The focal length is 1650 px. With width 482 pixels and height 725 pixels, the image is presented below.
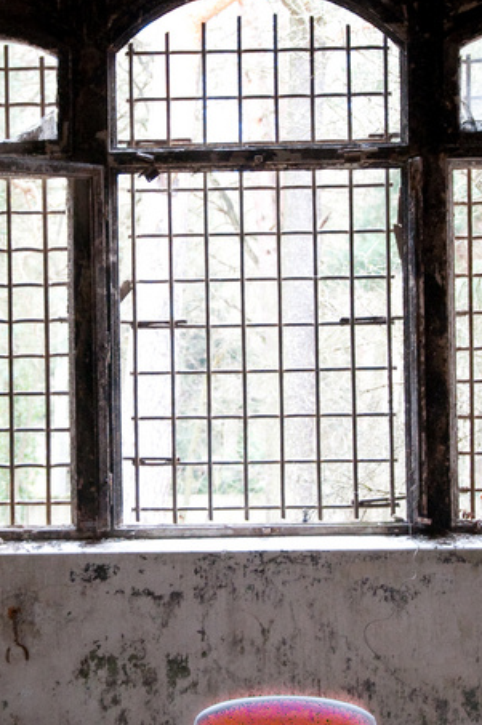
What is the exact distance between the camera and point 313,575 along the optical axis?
7348 mm

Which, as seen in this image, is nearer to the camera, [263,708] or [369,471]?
[263,708]

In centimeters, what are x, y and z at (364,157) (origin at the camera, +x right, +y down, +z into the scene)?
(56, -94, 757)

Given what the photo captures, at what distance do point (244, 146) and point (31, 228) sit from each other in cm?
105

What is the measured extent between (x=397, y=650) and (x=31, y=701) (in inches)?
64.4

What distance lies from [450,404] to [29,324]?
1949 mm

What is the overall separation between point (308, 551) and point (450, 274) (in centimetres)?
141

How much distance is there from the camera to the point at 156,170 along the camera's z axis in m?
7.54

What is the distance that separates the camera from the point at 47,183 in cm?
756

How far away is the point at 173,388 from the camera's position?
758 cm

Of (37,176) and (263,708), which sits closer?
(263,708)

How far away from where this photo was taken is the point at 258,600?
7.34 meters

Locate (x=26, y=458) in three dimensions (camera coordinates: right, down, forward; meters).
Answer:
(-0.98, 0.44, 7.54)

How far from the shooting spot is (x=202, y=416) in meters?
7.58

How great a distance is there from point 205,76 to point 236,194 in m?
0.56

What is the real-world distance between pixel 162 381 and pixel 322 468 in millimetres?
831

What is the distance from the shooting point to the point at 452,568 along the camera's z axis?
7.36 meters

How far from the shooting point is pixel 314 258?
7.60 m

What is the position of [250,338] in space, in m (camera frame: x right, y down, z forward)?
(0.04, -0.11, 7.54)

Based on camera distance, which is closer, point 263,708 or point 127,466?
point 263,708

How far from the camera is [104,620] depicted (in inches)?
288
